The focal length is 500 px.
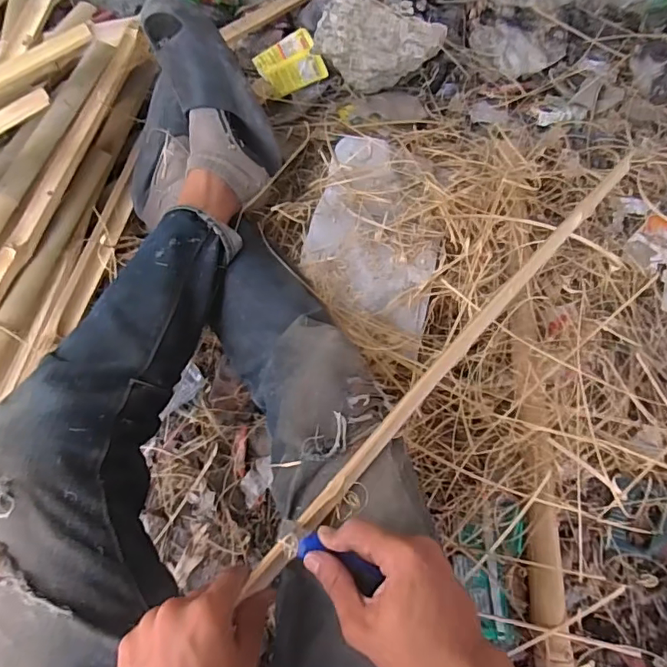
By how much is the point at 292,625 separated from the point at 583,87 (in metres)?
1.067

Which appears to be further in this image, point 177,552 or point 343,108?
point 343,108

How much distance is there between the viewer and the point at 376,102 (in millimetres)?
951

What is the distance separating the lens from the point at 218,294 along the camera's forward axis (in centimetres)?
65.5

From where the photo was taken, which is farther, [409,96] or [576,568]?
[409,96]

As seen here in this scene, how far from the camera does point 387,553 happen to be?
0.359 metres

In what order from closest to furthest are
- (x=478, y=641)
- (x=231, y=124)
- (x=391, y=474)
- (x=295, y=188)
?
(x=478, y=641), (x=391, y=474), (x=231, y=124), (x=295, y=188)

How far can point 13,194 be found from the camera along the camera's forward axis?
70.8cm

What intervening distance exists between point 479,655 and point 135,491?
0.337 metres

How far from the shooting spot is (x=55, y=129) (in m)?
0.726

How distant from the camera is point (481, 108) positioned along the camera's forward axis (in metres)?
0.959

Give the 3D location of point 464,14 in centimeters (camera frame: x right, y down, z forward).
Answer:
(26.4, -64.0, 98.9)

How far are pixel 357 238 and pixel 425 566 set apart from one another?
1.599 ft

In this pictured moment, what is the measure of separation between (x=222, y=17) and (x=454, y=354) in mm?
915

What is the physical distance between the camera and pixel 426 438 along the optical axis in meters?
0.694

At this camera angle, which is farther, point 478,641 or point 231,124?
point 231,124

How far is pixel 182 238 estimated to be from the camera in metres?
0.624

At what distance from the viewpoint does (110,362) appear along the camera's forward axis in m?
0.508

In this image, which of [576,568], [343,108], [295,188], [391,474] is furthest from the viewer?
[343,108]

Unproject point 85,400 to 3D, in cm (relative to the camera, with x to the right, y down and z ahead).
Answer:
(-23.2, 6.2, 47.7)

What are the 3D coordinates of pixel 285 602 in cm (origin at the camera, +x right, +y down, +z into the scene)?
(-4.3, 24.1, 45.7)

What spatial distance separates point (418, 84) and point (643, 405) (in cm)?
70.2

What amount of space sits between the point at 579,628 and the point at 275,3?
1181 millimetres
